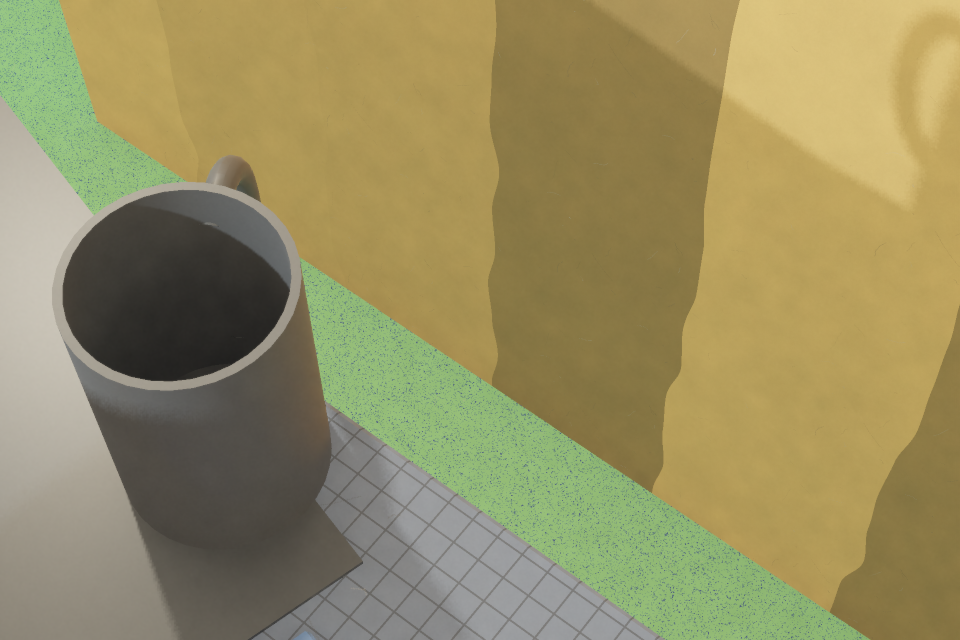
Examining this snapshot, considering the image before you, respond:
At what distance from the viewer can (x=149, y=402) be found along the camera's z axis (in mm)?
500

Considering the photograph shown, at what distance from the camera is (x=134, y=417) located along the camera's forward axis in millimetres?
512

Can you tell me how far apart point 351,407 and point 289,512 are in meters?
0.814

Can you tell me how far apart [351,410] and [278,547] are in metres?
0.809

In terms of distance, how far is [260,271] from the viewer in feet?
1.834

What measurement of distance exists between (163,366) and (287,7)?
618 millimetres

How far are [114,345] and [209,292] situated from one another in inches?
1.42

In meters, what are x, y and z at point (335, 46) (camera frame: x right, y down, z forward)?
(-0.098, -0.186, 1.174)

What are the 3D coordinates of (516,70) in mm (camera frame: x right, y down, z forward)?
(22, -152, 1051)

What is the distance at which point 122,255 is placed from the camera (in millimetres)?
545

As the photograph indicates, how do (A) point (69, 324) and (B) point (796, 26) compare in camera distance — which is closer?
(A) point (69, 324)

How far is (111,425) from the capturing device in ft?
1.733

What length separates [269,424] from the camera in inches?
20.90

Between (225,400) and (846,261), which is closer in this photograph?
(225,400)

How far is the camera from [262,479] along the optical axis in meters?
0.554

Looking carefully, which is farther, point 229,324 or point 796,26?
point 796,26

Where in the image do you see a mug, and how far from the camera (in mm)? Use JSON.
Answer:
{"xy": [192, 318], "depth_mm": 592}

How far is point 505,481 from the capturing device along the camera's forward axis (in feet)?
4.463
